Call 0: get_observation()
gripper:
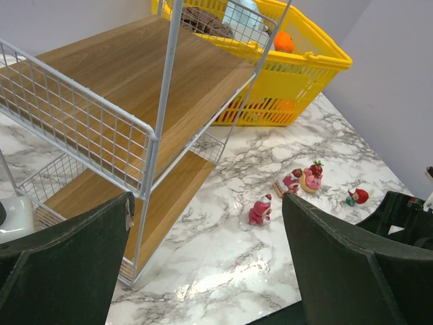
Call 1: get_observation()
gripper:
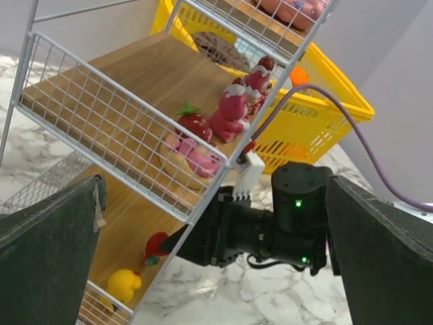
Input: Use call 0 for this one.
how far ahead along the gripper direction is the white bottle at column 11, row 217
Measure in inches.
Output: 1.6 in
